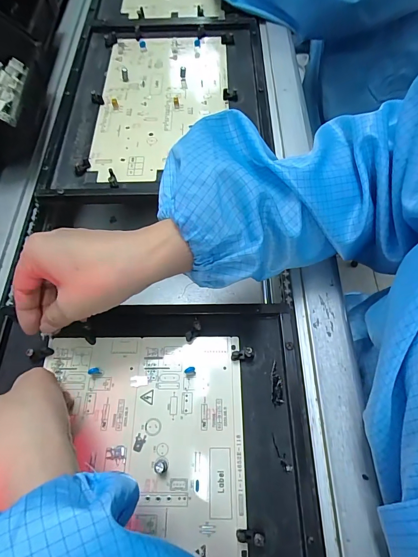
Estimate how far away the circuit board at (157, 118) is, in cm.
45.4
